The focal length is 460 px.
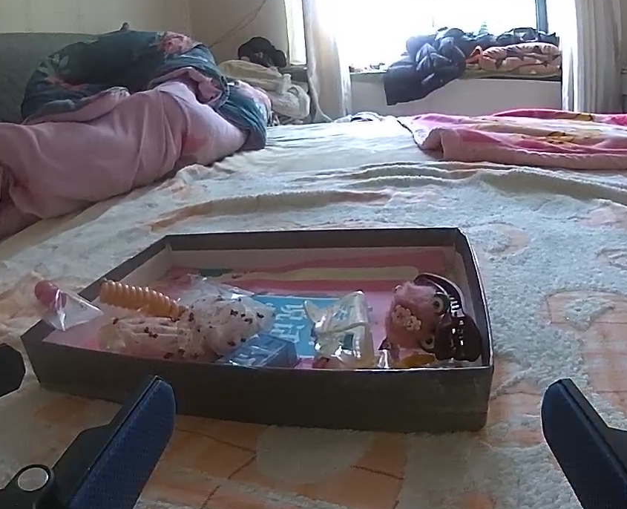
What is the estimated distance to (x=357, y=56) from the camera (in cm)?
299.2

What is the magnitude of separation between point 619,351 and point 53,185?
3.021 feet

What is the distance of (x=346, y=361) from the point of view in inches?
9.76

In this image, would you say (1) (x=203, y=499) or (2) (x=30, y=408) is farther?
(2) (x=30, y=408)

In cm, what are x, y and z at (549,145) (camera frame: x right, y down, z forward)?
(46.0, -21.8, 79.3)

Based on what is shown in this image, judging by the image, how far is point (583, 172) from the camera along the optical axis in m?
0.730

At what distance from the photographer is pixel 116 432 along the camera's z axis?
0.085m

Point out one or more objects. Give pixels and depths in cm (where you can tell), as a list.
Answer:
- orange spiral hair tie (136,299)
- floral scrunchie (222,327): 27.8 cm
- shallow dark cardboard box (289,401): 22.4 cm
- pink fuzzy clip (411,320): 25.6 cm

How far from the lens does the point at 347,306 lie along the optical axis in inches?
11.13

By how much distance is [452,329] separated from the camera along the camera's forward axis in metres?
0.245

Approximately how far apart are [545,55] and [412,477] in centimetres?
302.5

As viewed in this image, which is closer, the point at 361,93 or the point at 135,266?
the point at 135,266

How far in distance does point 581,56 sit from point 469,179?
2.351 m

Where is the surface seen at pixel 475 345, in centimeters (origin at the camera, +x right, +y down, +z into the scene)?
(9.0, 5.1, 24.0)

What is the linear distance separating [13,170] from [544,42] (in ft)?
10.018

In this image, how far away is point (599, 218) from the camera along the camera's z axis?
48.0 centimetres

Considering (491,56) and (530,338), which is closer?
(530,338)

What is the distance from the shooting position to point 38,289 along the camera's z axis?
0.968 ft
